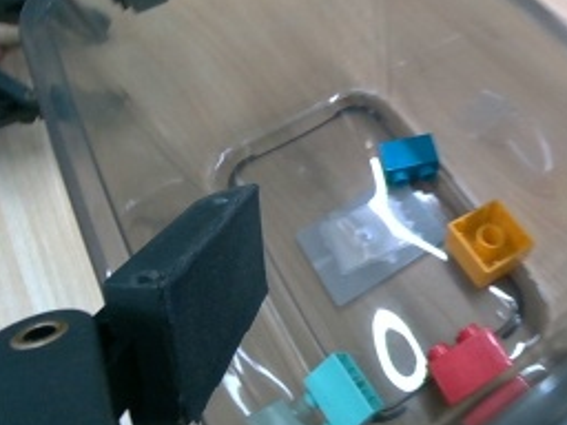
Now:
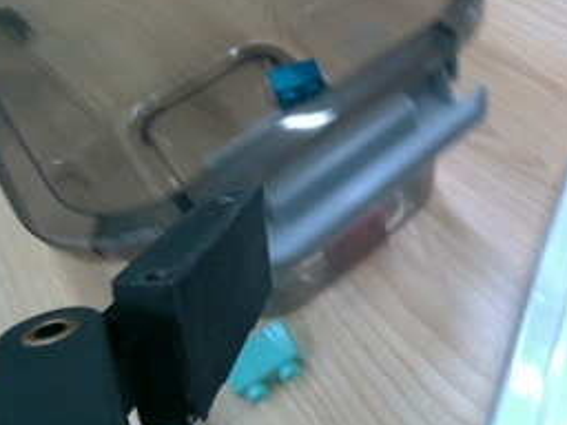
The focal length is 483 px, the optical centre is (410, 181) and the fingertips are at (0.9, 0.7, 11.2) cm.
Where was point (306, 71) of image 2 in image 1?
[421, 148]
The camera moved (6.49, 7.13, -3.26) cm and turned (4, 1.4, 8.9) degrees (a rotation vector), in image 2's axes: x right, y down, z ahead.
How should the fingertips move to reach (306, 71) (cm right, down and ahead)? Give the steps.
Same point in image 1: (421, 148)
Lens distortion: small
With the camera's turn undone = (421, 148) rotated by (-4, -1.4, -8.9) degrees = (407, 181)
Shift in y = 181 - 71 = 110 px
Pixels from centre = 181 - 181 = 0 px
Depth = (focal length * move down - pixels from centre * move ahead) / shift = (483 * 7.13 - 0 * (-3.26)) / 110 = (3443.79 - 0) / 110 = 3443.79 / 110 = 31.3 cm
Right of the camera = (x - centre x) * depth / focal length = (306 - 410) * 31.3 / 483 = -6.7 cm
Down from the camera = (y - centre y) * depth / focal length = (71 - 181) * 31.3 / 483 = -7.1 cm
From the fingertips = (right, down, depth) - fingertips = (-6.7, -7.1, 31.3) - (0.9, 0.7, 11.2) = (-7.6, -7.8, 20.1) cm
Between the fingers? no
